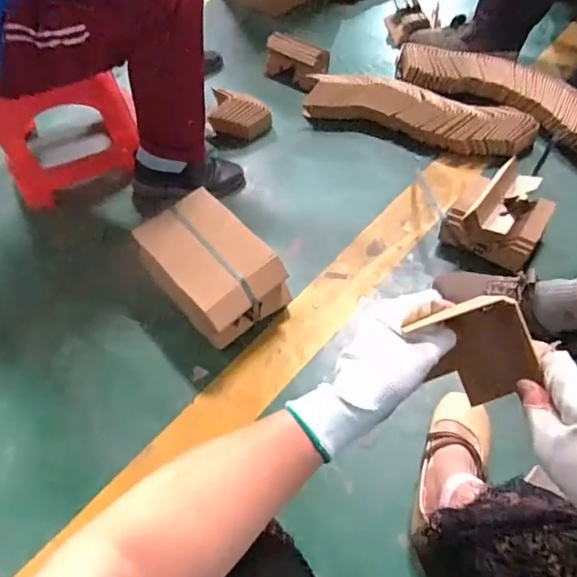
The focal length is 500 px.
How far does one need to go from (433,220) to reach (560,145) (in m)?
0.397

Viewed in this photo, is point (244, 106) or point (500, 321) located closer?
point (500, 321)

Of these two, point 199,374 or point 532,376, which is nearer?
point 532,376

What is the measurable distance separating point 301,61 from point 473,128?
0.509 m

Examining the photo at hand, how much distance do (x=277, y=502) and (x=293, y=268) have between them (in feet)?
2.334

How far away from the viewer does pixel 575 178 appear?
3.793ft

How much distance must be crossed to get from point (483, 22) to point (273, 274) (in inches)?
38.36

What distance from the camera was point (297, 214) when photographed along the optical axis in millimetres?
1134

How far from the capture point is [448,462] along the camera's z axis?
68.6 centimetres

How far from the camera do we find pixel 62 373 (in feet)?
3.021

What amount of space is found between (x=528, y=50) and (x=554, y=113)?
1.191 ft

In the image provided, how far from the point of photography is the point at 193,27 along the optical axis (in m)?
0.848

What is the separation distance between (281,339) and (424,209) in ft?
1.417

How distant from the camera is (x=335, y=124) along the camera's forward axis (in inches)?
49.74

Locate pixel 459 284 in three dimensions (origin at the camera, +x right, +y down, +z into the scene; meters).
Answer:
(0.310, -0.006, 0.910)

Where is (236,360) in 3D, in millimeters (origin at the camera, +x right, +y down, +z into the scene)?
(-94, 129, 898)

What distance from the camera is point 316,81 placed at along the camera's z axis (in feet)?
4.153

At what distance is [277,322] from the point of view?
3.057ft

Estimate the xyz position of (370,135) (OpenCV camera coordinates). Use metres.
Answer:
(0.201, -0.377, 1.232)

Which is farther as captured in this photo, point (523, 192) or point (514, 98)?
point (514, 98)

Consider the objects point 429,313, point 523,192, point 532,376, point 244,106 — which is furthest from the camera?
point 244,106

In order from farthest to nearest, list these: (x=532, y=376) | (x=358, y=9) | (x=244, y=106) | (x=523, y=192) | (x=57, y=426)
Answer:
(x=358, y=9)
(x=244, y=106)
(x=523, y=192)
(x=57, y=426)
(x=532, y=376)

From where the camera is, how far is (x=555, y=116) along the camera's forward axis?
3.774ft
